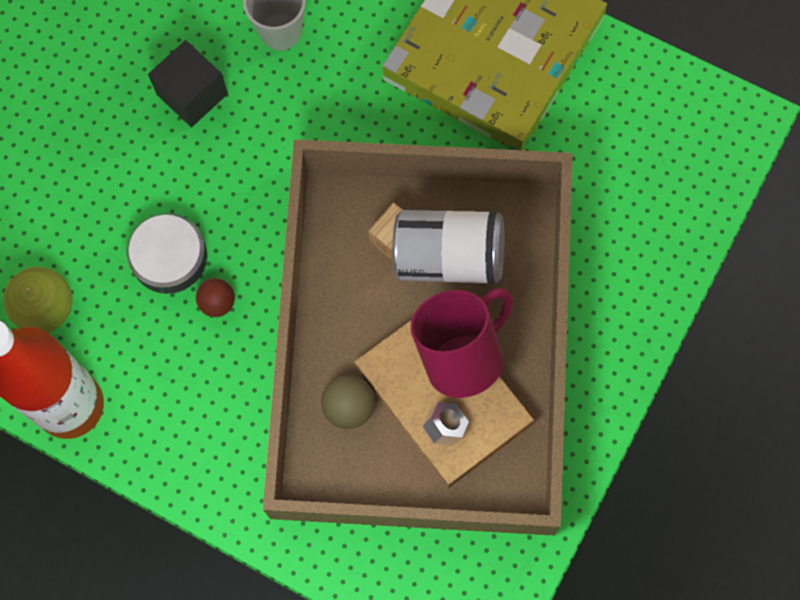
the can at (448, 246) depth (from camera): 5.1 ft
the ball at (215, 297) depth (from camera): 5.4 ft
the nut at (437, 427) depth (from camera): 5.1 ft
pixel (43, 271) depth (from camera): 5.3 ft
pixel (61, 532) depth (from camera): 7.3 ft
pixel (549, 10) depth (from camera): 5.6 ft
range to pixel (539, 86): 5.6 ft
